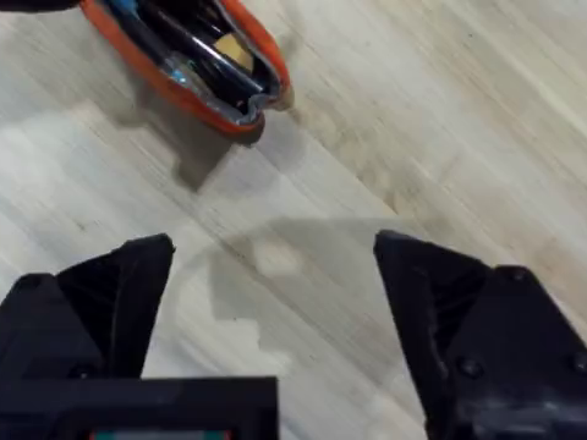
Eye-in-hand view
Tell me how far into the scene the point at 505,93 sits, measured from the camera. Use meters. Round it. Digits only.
0.44
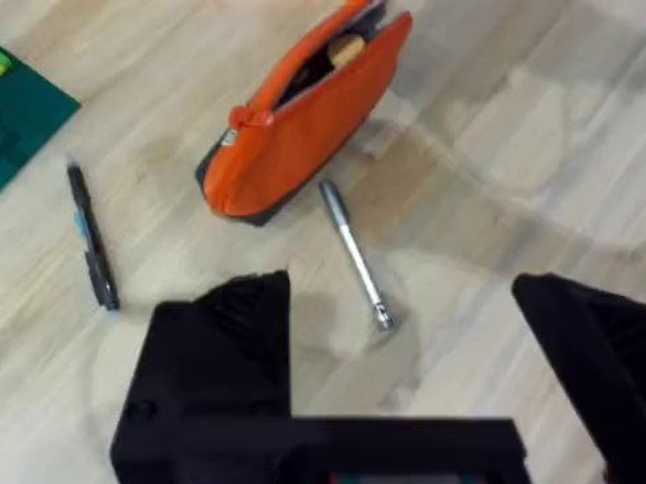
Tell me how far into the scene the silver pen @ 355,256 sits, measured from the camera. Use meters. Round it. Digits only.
0.43
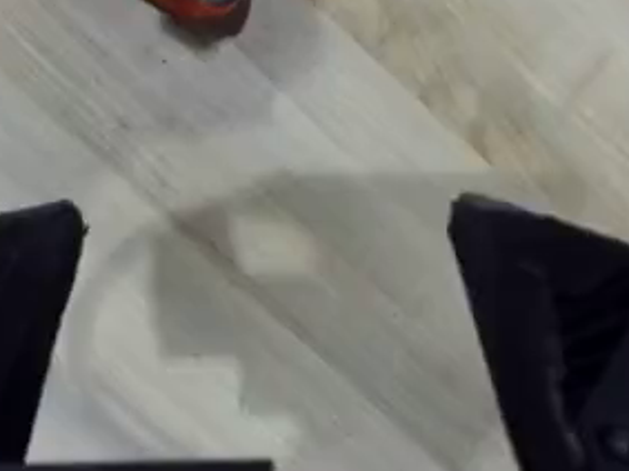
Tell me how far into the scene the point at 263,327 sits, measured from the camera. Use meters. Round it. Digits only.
0.43
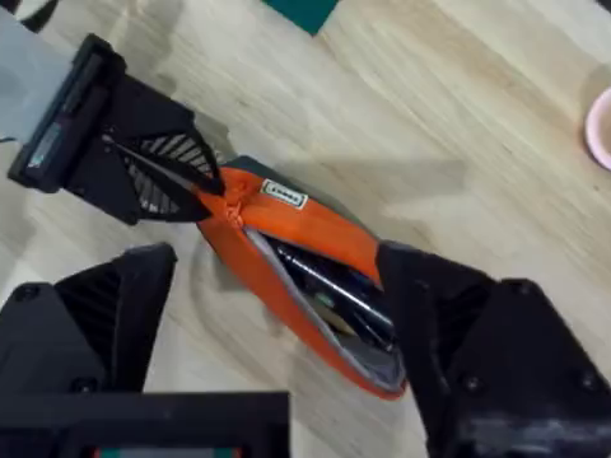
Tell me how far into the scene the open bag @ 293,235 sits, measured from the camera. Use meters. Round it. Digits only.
0.33
